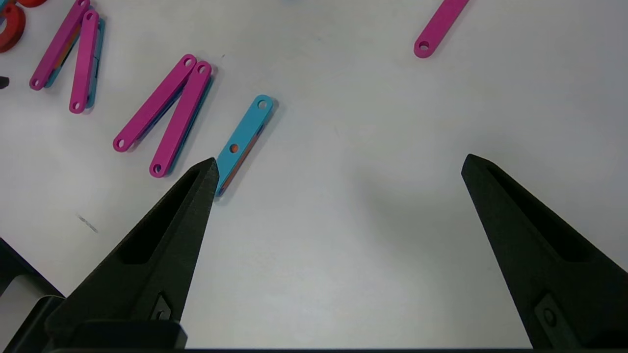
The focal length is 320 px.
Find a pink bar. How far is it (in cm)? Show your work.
Pixel: (134, 129)
Edge pixels: (116, 150), (194, 56)
Size in the image = sqrt((194 - 116)**2 + (150 - 56)**2) = 122 px
Actual size ~ 12.9 cm
Distance from the camera = focal length * actual size / size in the image = 320 * 12.9 / 122 = 33.8 cm
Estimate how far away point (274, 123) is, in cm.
31.1
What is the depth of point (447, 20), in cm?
28.4
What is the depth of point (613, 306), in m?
0.067
